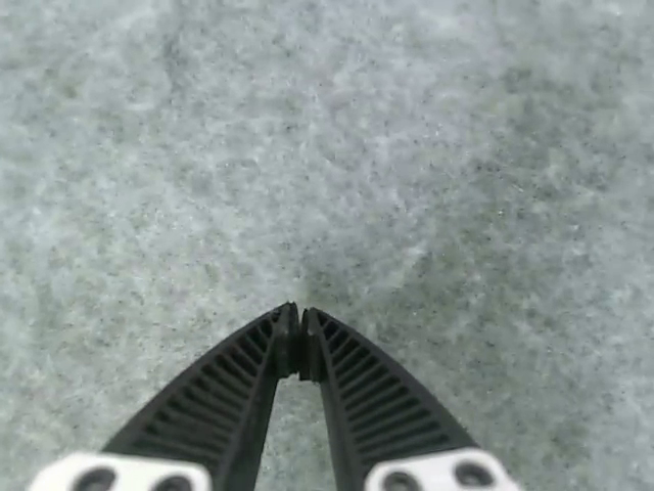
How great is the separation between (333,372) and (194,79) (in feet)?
0.331

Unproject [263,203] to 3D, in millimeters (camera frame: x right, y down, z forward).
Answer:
(-22, -13, 140)

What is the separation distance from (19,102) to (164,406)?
0.380 feet

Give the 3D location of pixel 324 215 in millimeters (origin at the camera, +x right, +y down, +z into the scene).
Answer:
(-4, -9, 139)

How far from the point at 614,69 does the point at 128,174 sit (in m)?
0.153

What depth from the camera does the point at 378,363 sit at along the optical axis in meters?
0.102

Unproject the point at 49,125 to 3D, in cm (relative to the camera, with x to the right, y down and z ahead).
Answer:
(-8.9, -3.8, 14.4)

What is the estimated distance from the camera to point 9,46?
0.146m

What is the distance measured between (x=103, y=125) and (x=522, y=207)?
5.14 inches

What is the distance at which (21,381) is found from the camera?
0.443 feet

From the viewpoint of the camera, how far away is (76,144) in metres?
0.143

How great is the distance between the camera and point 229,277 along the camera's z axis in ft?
0.451

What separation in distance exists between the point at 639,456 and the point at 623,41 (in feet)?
0.408

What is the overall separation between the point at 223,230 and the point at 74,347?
5.5cm

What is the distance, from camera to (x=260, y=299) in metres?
0.136

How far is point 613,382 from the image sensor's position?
0.132m

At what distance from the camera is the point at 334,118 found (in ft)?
0.467

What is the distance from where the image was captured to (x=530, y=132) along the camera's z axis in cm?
14.1
